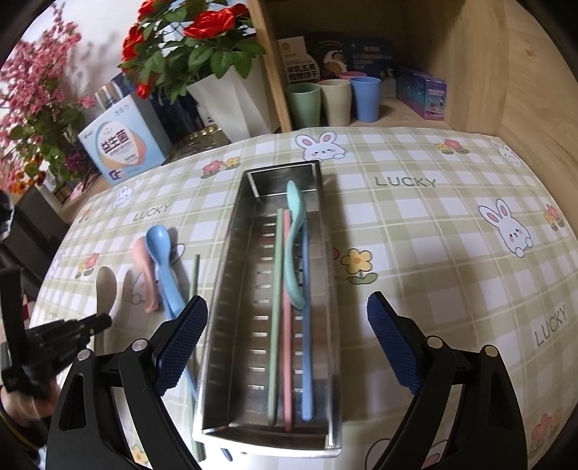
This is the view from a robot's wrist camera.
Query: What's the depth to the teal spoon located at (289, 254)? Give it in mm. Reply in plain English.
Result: The distance between the lens and the teal spoon located at (289, 254) is 203 mm.
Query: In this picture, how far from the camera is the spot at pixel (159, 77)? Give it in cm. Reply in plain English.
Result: Relative to the camera, the spot at pixel (159, 77) sits at a depth of 27.5 cm.
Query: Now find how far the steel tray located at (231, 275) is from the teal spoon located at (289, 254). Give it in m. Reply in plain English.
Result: The distance separating the teal spoon located at (289, 254) and the steel tray located at (231, 275) is roughly 0.056 m.
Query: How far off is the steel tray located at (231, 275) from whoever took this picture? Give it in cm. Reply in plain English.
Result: Measured from the camera, the steel tray located at (231, 275) is 19.6 cm away.
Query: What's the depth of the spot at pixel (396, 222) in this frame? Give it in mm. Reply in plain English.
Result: The spot at pixel (396, 222) is at a depth of 225 mm.
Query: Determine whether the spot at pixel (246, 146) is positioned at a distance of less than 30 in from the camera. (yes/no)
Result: yes
